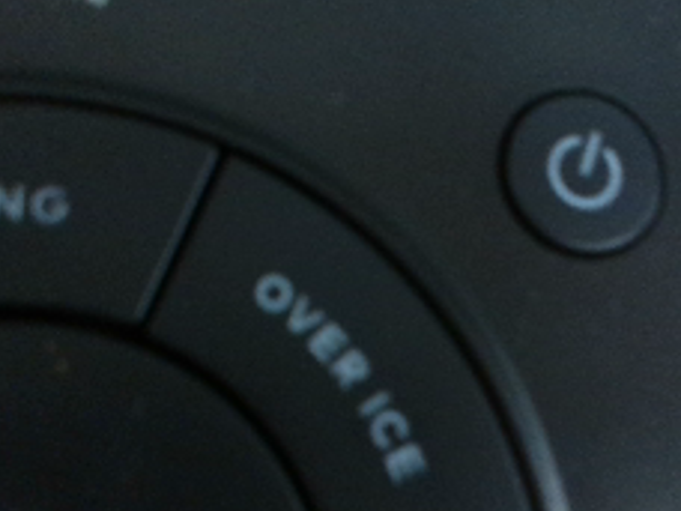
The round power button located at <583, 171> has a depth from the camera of 0.06 m.
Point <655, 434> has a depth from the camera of 0.06 m.
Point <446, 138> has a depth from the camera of 0.06 m.
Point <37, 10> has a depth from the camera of 0.06 m.
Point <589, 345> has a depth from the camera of 0.06 m.
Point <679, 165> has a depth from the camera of 0.07 m.
